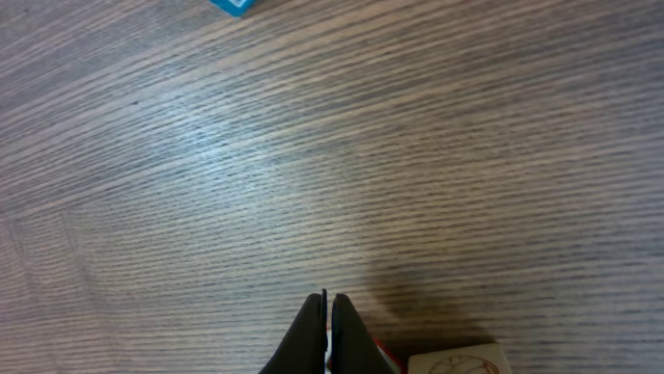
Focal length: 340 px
What's the depth of the spot at (485, 197) in this frame (centimetres)? 10.2 cm
Checking: how far is the spot at (474, 27) from my camera right now (centimetres)? 9.5 cm
does the spot at (301, 235) sit closer to the lens than the spot at (81, 310) does
Reply YES or NO. YES
How far away from the viewer does the spot at (234, 74) sit (centimetres)? 11.6 cm
Work out how far the spot at (397, 105) is from the camera's viewpoint. Use centimetres. 10.4 cm
The spot at (356, 268) — depth (centimetres)? 11.6 cm
Determine the distance from the spot at (81, 310) to the spot at (397, 105). Use centimetres. 16.7 cm
